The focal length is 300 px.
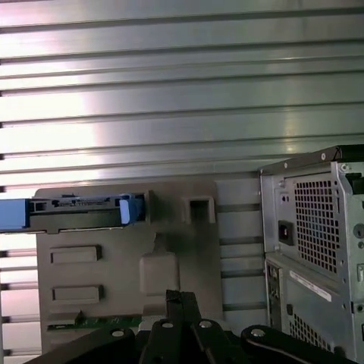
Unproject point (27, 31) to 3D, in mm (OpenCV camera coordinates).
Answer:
(-194, -190, 365)

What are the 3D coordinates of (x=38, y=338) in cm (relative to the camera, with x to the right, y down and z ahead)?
(-17.4, 18.9, 34.7)

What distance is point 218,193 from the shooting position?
37.0 centimetres

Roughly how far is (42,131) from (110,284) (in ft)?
0.667

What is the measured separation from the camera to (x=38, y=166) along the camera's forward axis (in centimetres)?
35.8

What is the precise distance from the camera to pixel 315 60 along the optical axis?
38.5 centimetres

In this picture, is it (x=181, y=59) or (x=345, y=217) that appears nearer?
(x=345, y=217)

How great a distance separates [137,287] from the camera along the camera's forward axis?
35.2cm

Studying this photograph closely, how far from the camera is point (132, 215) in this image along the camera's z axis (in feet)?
0.665

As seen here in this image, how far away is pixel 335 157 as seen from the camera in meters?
0.206

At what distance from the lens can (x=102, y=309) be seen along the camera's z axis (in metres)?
0.347

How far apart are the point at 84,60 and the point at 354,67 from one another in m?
0.338

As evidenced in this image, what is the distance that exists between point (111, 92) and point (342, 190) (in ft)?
0.917

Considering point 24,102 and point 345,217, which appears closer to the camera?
point 345,217

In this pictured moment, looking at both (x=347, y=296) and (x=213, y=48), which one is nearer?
(x=347, y=296)

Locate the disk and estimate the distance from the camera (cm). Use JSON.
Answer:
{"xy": [65, 212], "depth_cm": 20.6}

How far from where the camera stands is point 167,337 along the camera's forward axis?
9.8 centimetres
